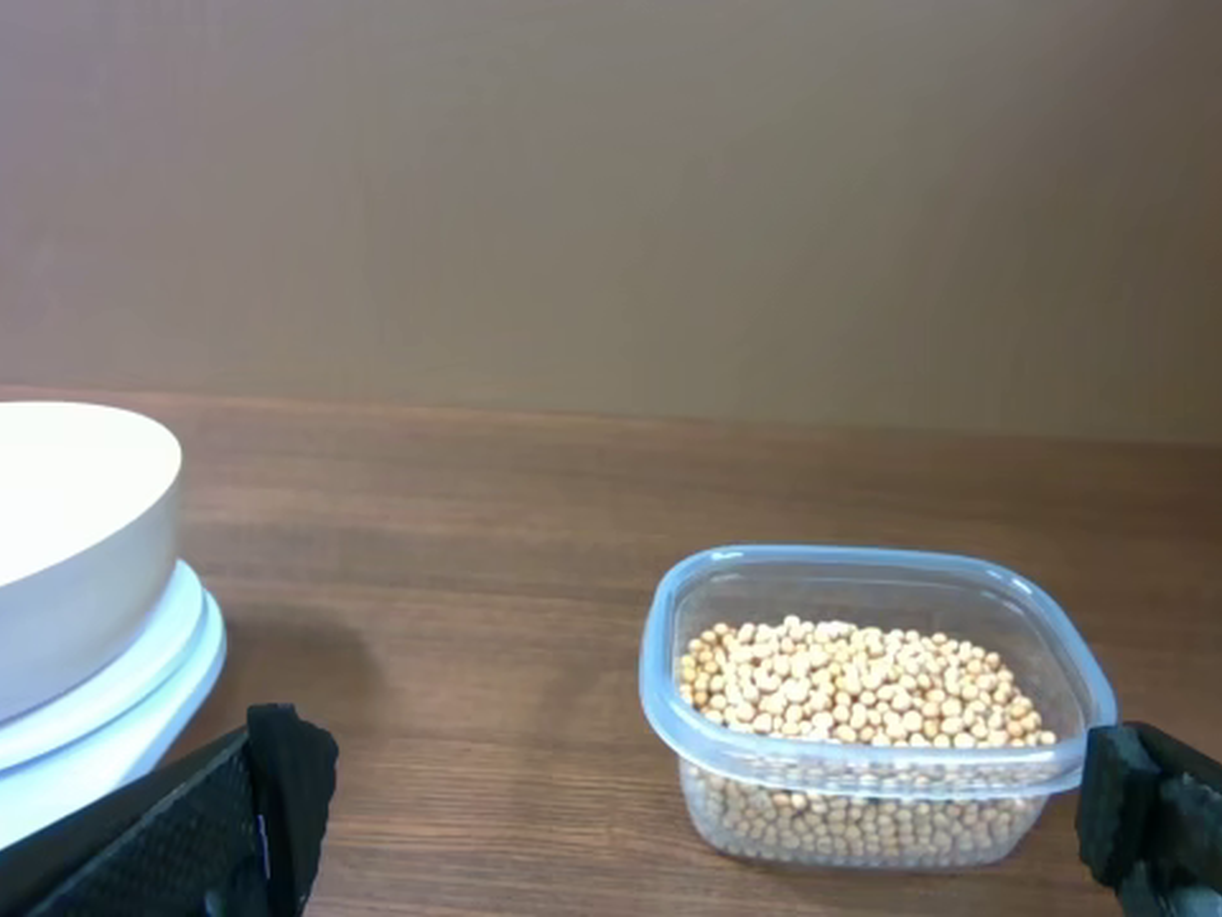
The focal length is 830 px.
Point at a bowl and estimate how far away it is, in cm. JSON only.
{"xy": [813, 803], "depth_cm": 26.3}
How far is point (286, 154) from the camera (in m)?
0.552
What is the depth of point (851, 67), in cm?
53.4
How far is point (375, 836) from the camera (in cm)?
29.5
